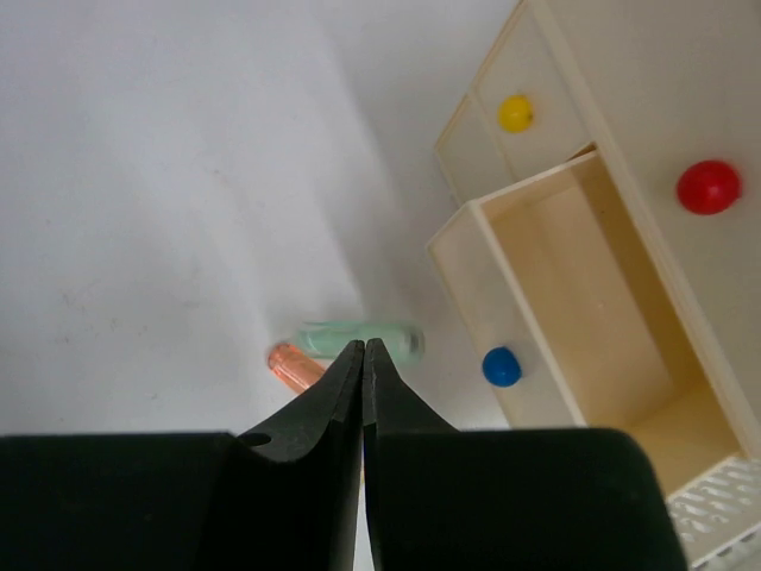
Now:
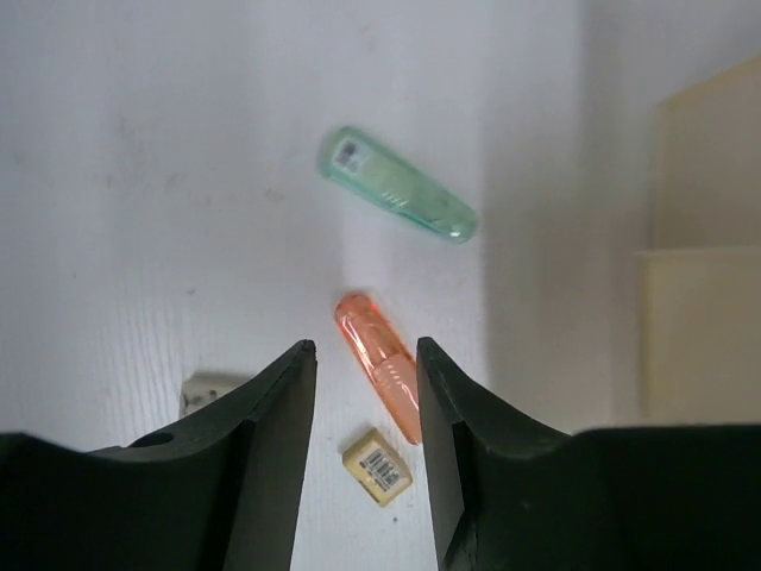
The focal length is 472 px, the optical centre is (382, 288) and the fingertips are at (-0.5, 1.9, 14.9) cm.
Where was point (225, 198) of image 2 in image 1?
[157, 319]
